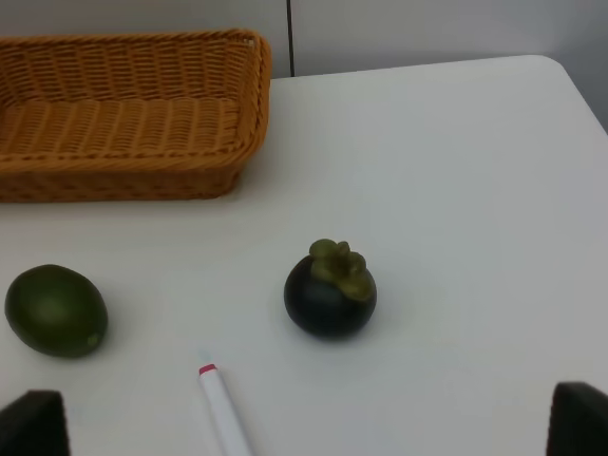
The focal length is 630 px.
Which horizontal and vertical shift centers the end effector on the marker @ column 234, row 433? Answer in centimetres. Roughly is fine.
4 cm to the left, then 17 cm down

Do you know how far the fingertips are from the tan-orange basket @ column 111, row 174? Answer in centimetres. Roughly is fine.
42 cm

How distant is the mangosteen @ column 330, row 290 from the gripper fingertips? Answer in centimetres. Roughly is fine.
28 cm

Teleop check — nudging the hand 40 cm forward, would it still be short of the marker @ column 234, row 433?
No

